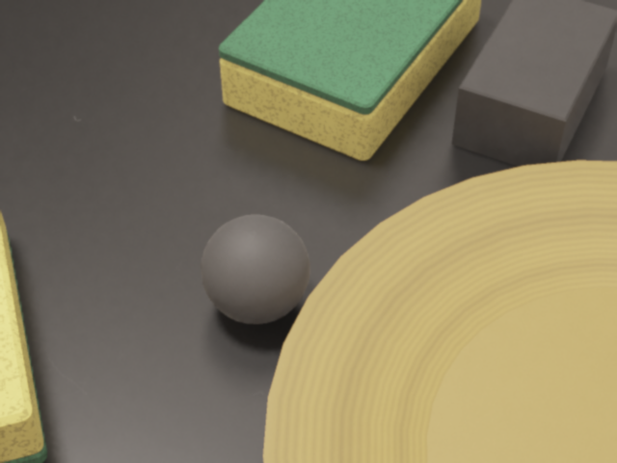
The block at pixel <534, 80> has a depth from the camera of 45.2 centimetres.
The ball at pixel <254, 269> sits 38.5 centimetres from the camera.
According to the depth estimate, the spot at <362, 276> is 40.9 centimetres from the camera.
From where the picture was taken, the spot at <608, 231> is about 42.9 centimetres away.
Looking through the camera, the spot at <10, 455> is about 36.6 centimetres away.
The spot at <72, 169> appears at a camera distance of 46.7 centimetres.
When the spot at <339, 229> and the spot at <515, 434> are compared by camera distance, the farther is the spot at <339, 229>.
